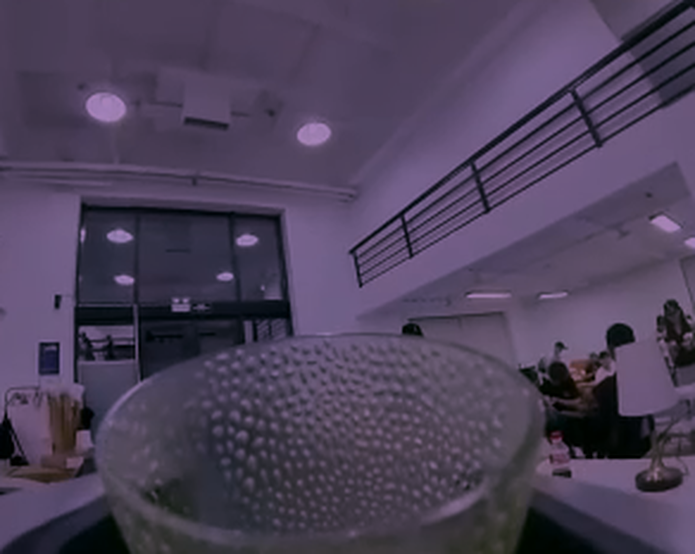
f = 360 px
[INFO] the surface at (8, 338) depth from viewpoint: 3.7 m
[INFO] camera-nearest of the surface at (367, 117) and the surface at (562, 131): The surface at (562, 131)
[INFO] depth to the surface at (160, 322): 5.3 m
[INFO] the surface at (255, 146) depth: 6.0 m
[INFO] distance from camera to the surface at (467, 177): 4.7 m
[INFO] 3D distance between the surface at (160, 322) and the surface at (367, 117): 4.9 m
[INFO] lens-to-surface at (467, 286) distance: 6.1 m
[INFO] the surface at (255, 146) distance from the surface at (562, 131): 4.7 m
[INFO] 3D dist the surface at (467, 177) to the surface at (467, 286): 2.2 m
